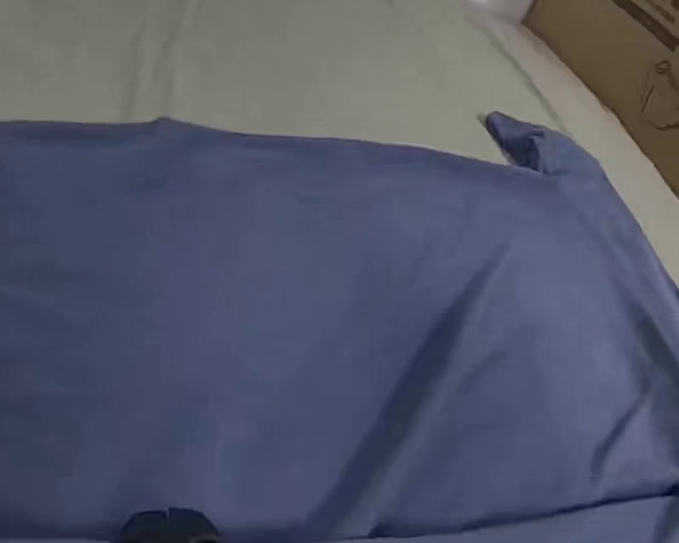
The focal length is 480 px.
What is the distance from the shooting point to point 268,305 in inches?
8.95

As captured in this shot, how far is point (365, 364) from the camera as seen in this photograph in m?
0.229

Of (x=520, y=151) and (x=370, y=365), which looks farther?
(x=520, y=151)

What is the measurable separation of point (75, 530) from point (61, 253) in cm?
12.7

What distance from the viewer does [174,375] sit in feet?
0.605

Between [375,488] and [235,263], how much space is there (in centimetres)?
12.4

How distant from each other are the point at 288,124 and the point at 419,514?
259mm

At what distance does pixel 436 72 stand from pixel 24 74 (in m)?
0.429

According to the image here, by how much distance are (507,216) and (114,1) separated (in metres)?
0.400

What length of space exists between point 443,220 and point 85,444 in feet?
0.870

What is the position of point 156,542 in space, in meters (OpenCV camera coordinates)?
(-0.033, 0.055, 0.082)

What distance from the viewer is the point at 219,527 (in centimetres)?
15.5

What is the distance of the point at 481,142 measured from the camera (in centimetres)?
45.1

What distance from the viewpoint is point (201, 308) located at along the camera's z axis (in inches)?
8.28

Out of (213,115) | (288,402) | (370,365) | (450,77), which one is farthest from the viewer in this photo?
(450,77)

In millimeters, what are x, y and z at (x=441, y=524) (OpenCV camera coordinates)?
(51, 106, 195)

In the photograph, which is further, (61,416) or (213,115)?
(213,115)

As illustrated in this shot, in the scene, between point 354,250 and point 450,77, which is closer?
point 354,250

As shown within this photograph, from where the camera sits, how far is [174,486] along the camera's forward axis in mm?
157

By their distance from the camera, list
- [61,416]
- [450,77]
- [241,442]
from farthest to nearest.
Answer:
[450,77] > [241,442] > [61,416]

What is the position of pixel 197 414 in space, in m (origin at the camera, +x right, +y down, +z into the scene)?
(-0.054, 0.056, 0.179)

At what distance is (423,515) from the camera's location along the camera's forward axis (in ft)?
0.635

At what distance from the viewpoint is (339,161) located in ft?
1.080
